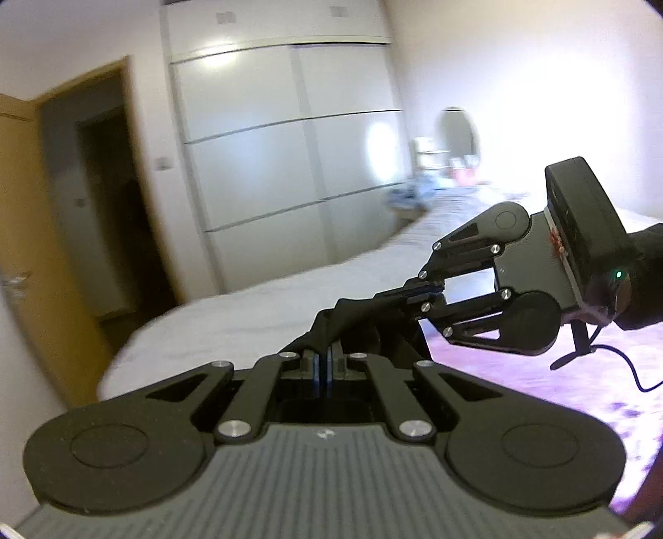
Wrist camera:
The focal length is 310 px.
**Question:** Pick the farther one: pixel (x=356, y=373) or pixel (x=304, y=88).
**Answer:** pixel (x=304, y=88)

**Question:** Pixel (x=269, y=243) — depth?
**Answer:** approx. 2.03 m

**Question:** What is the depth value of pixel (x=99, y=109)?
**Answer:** approx. 1.69 m

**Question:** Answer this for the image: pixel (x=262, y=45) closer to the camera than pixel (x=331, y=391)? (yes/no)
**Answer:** no

